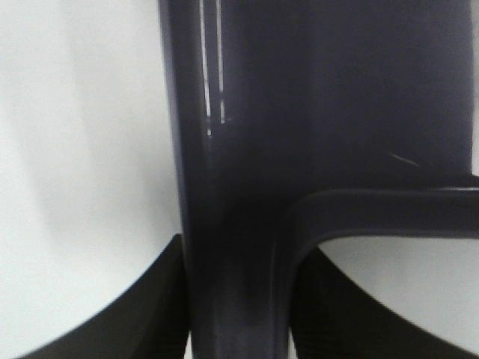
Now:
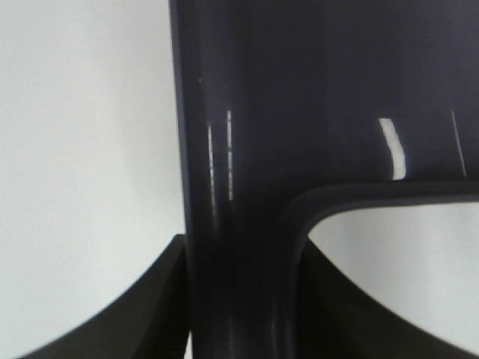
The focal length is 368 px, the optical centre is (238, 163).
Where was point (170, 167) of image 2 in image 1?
[123, 192]
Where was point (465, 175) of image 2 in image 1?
out of view
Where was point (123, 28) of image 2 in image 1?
out of view
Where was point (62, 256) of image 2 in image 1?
out of view
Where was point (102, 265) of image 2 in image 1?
[32, 322]
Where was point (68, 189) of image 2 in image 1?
out of view
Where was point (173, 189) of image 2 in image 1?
[129, 226]
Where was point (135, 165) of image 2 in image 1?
[65, 187]
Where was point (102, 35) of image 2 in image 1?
out of view
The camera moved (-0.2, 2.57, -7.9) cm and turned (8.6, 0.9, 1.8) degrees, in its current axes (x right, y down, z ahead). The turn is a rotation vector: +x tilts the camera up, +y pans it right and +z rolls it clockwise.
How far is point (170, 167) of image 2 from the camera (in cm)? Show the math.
In image 1: (123, 192)
Lens distortion: small
With the camera's turn undone = (123, 192) rotated by (-8.6, -0.9, -1.8) degrees = (116, 253)
Shift in y = 253 − 167 = 86 px
Pixels from centre = 253 − 163 = 90 px
Depth = (focal length × move down − pixels from centre × move ahead) ÷ shift = (368 × 2.57 − 90 × (-7.9)) ÷ 86 = (945.76 − (-711)) ÷ 86 = 1656.76 ÷ 86 = 19.3 cm
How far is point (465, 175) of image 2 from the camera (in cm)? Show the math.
In image 1: out of view, so can't triangulate
Depth ≈ 17.3 cm
